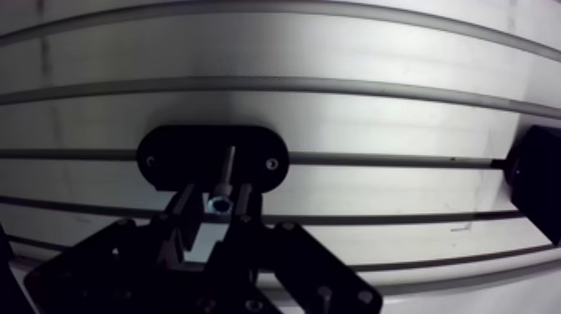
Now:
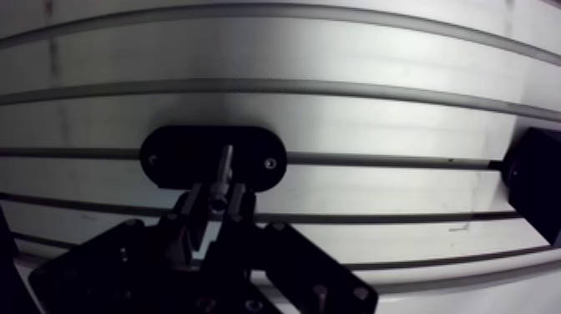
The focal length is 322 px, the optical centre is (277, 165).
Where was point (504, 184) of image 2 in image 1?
[507, 183]
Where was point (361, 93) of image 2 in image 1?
[362, 91]
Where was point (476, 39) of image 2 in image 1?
[478, 36]
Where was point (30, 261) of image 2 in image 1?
[25, 264]
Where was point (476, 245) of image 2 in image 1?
[478, 244]
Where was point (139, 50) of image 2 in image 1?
[134, 48]
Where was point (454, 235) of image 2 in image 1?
[456, 235]
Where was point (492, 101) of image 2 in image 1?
[495, 99]
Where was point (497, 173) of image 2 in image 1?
[500, 172]
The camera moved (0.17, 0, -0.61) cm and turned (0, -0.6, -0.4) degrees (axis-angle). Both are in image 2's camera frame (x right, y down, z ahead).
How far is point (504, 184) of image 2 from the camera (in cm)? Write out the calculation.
In image 1: (507, 183)
Lens distortion: too large to triangulate
Estimated depth ≈ 22.5 cm
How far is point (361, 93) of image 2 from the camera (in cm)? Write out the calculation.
In image 1: (362, 91)
Lens distortion: small
Without the rotation = (362, 91) rotated by (0, 0.6, 0.4) degrees = (366, 91)
Parallax in x = 366 − 361 = 5 px, too small to triangulate
Estimated depth ≈ 20.8 cm
